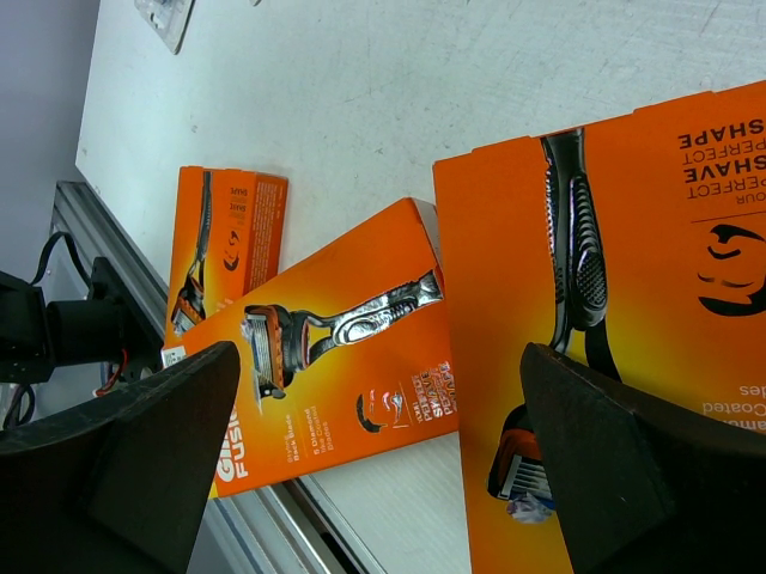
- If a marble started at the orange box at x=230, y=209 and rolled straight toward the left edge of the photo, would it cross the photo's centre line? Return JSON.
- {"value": "no"}
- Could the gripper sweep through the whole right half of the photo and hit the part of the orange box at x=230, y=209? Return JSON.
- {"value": "no"}
